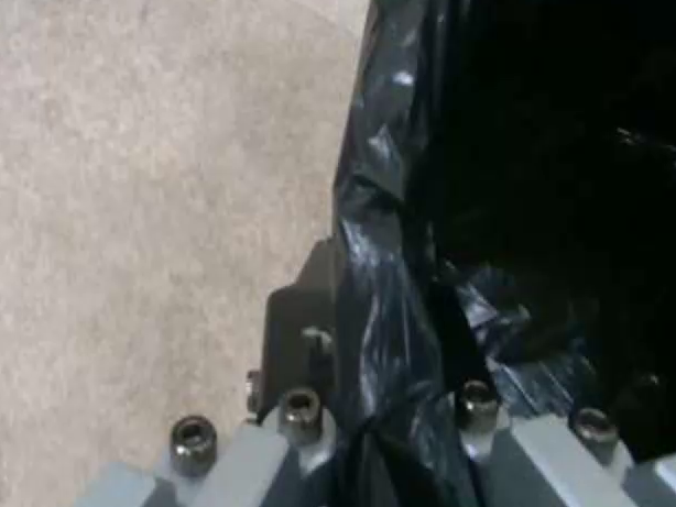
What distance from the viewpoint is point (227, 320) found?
322 mm

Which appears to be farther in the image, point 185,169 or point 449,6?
point 185,169

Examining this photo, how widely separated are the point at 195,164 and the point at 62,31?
12.2 centimetres

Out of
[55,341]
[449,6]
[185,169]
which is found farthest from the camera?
[185,169]

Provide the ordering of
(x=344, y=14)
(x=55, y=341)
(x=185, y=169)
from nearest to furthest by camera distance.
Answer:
1. (x=55, y=341)
2. (x=185, y=169)
3. (x=344, y=14)

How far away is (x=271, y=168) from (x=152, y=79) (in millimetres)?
95

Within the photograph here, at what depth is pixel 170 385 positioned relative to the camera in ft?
1.00

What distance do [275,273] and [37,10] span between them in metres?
0.22

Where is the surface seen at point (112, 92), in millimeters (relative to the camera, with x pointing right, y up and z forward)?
(-152, 81, 352)

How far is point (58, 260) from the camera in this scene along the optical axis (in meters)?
0.31

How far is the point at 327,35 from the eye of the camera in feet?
1.29

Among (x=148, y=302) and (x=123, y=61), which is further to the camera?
(x=123, y=61)

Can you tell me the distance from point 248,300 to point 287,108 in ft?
0.35

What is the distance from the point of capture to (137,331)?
1.018ft

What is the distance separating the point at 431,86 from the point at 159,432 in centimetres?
23.7

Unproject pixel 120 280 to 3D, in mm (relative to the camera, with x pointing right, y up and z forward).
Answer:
(-133, -13, 317)

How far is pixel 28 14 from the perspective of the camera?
358mm

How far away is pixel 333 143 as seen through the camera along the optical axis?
36.9 cm

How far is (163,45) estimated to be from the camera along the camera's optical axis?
1.210ft

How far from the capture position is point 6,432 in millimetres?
281

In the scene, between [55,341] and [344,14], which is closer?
[55,341]

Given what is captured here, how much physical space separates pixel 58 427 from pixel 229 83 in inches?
7.82

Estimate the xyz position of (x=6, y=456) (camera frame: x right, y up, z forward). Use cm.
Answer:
(-18.3, -8.4, 27.8)
